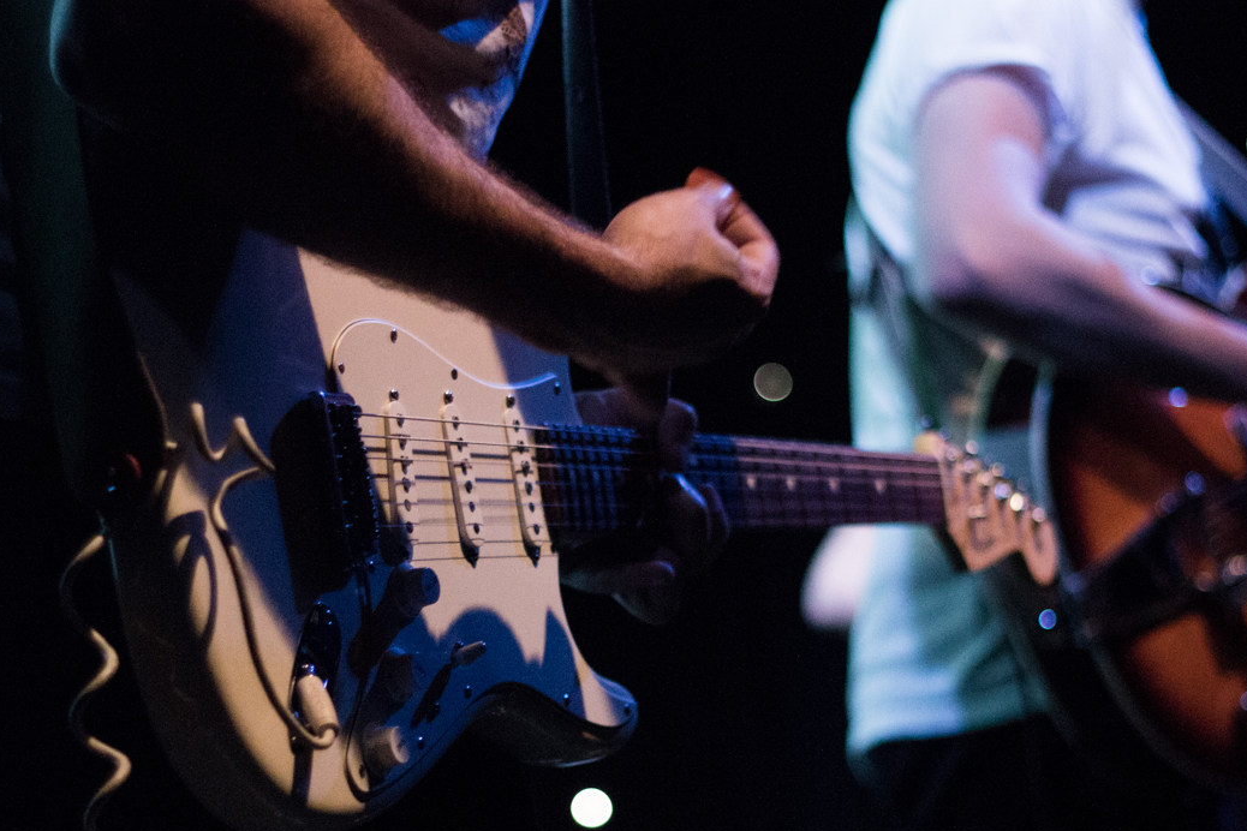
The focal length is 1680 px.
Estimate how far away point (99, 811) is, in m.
0.781
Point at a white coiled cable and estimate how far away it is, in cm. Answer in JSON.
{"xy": [101, 793], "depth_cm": 77.4}
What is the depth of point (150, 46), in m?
0.733
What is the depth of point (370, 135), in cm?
78.2
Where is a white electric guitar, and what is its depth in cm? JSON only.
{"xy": [418, 543], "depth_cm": 89.3}
